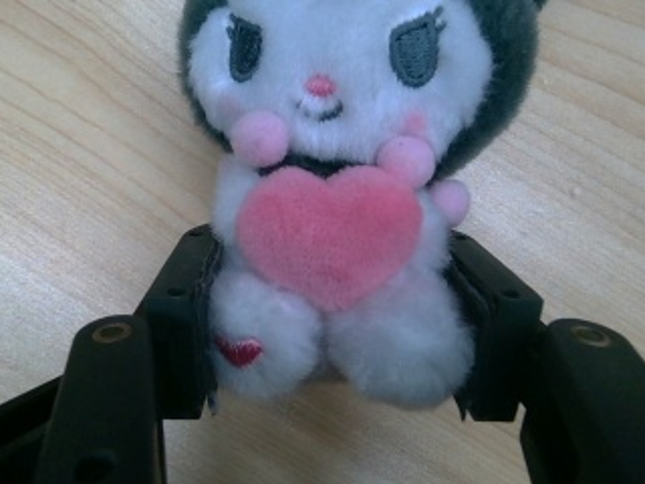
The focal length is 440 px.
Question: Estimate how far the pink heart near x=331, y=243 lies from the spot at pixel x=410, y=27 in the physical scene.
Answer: 3.4 cm.

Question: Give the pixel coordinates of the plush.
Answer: x=335, y=202

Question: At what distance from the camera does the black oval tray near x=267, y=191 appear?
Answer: Black oval tray not found.

